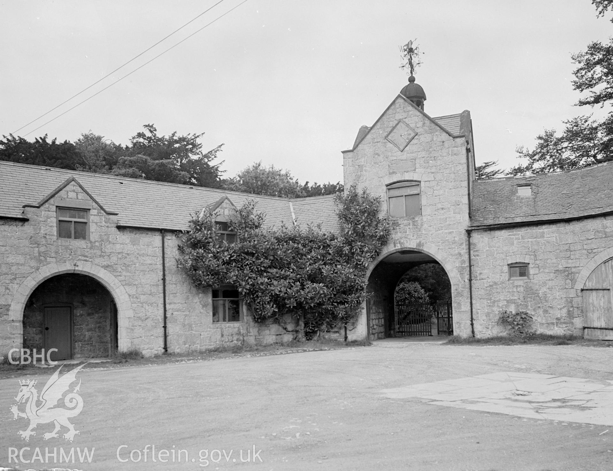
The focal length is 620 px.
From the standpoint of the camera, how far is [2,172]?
19.0 metres

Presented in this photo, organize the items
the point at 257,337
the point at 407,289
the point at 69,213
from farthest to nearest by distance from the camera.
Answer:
the point at 407,289 → the point at 257,337 → the point at 69,213

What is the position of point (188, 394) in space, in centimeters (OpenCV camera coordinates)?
(-202, 273, 1060)

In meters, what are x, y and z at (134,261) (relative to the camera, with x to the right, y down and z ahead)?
(-5.37, 0.81, 19.36)

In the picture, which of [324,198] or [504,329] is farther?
[324,198]

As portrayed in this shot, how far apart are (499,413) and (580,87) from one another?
97.2ft

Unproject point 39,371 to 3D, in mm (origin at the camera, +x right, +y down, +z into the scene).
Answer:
(-6810, 3476, 15797)

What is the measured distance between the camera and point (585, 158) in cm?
3256

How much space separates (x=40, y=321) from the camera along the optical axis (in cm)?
1920

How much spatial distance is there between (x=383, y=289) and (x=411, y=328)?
7552 mm

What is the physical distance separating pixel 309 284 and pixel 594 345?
8.90 metres

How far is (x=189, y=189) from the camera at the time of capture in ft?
76.7

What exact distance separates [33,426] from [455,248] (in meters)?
15.7

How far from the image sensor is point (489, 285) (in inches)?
804

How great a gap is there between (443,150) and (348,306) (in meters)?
6.39

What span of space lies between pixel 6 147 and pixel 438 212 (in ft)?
90.3

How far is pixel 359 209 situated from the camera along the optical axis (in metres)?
22.0

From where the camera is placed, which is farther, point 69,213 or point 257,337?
point 257,337

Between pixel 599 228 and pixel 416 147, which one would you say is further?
pixel 416 147

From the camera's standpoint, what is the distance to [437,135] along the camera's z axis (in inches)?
858

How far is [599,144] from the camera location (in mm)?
32125

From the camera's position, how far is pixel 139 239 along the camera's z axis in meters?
19.5

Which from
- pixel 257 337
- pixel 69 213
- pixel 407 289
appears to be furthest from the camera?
pixel 407 289
